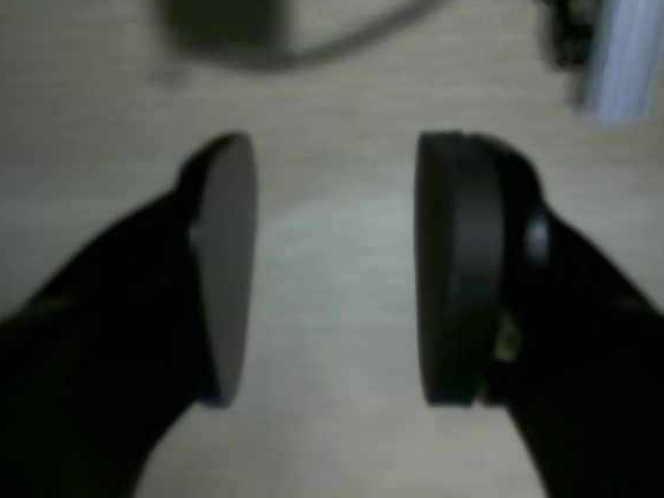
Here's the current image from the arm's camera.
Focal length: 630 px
The estimated depth of the spot at (465,43) from the camera is 33 cm.
From the spot at (16,20) to the spot at (405,55) it is 21 cm.
The depth at the spot at (405,55) is 33 cm.
Measured point to point, the spot at (359,70) and the spot at (492,93) are 7 cm apart.
The actual distance between the spot at (465,43) and the spot at (604,123) is close to 9 cm.
The spot at (16,20) lies at roughly 35 cm from the camera.
